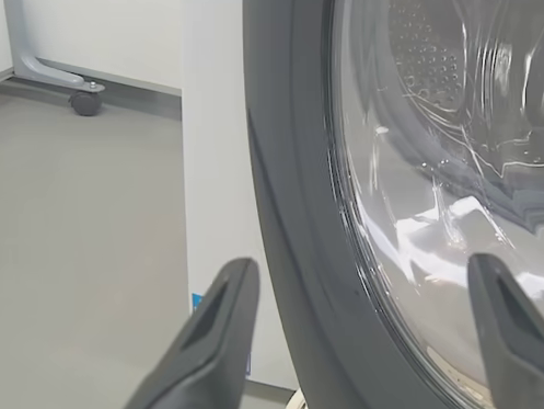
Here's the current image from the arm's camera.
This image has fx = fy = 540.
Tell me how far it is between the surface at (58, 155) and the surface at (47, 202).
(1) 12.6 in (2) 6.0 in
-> (2)
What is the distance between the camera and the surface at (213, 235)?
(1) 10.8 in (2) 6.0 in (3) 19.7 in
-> (3)
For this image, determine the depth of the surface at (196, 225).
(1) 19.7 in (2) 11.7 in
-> (1)
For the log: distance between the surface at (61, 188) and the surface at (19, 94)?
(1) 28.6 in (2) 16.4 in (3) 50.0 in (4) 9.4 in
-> (2)
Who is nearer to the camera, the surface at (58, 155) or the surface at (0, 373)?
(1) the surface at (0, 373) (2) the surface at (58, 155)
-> (1)
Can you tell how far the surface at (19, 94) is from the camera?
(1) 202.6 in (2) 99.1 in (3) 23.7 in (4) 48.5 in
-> (4)
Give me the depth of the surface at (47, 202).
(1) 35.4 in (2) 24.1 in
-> (1)
